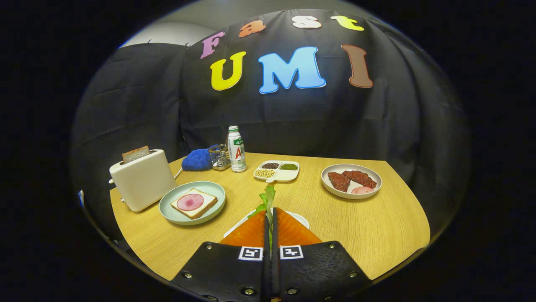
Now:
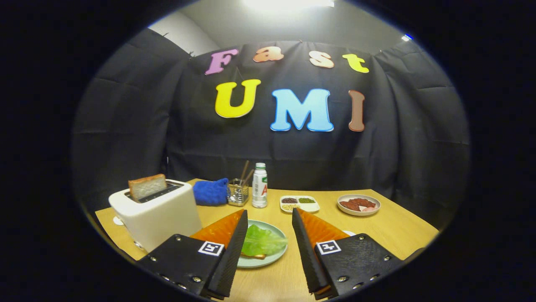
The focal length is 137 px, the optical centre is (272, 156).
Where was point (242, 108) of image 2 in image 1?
[232, 79]
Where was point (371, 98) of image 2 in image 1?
[375, 54]
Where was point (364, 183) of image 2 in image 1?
[378, 152]
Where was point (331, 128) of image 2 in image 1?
[323, 83]
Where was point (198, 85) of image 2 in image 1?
[196, 69]
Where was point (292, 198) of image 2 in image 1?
[275, 163]
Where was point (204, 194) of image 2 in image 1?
[192, 160]
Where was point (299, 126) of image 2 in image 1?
[287, 86]
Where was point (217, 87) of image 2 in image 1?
[211, 66]
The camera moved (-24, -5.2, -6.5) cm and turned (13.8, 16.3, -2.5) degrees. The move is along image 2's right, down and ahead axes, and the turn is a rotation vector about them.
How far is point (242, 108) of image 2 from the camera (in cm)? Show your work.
Same point in image 1: (232, 79)
Lens distortion: too large to triangulate
Depth ≈ 77.4 cm
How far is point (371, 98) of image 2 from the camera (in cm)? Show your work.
Same point in image 1: (375, 54)
Lens distortion: too large to triangulate
Depth ≈ 65.5 cm
